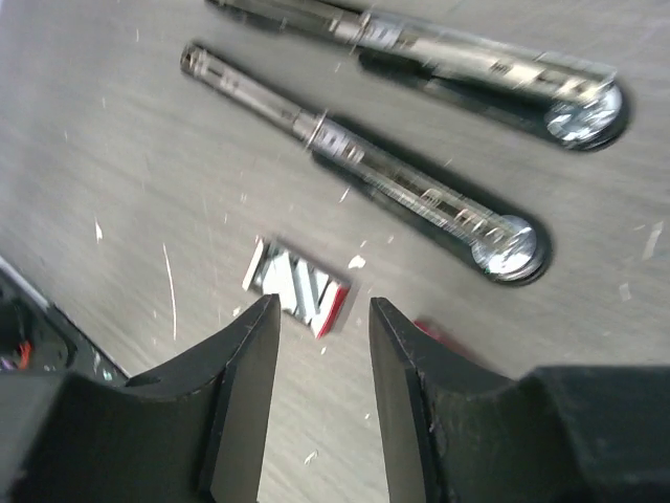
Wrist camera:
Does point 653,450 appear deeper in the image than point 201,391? no
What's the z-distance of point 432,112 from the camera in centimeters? 24 centimetres
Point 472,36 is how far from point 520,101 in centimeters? 5 centimetres
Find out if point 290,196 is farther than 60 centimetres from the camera no
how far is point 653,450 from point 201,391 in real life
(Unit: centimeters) 6 centimetres
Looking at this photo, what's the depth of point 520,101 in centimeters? 21 centimetres
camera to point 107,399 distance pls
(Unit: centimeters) 4 centimetres
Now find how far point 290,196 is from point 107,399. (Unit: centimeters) 26 centimetres
